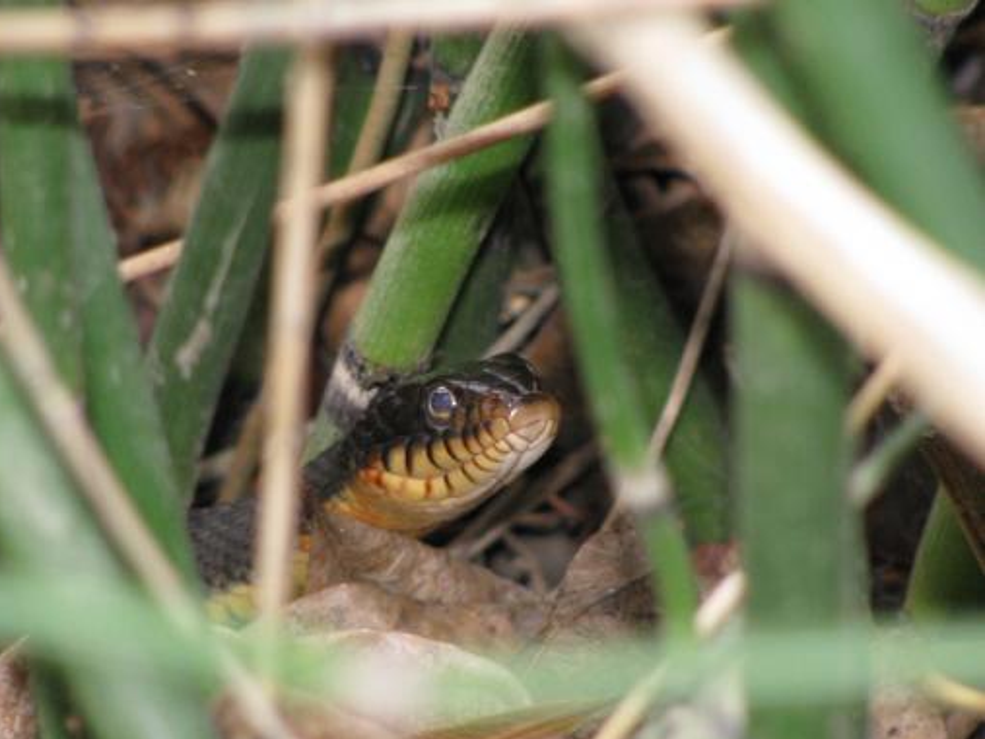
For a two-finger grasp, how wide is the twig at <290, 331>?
4 millimetres
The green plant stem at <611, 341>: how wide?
About 6 millimetres.
